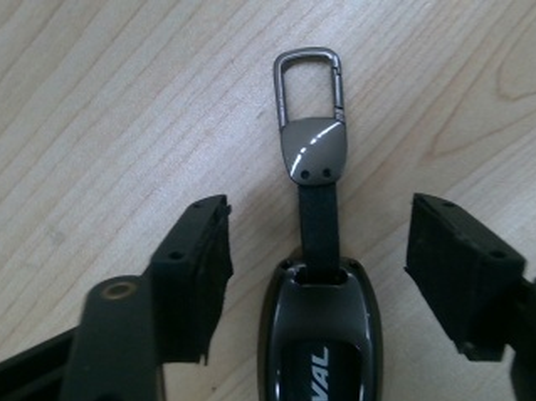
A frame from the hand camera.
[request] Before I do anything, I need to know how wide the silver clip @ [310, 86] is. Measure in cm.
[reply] 2.0
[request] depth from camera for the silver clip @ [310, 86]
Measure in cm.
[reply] 12.0
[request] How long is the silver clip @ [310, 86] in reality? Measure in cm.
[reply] 4.3
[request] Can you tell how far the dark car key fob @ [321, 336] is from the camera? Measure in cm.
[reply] 11.6
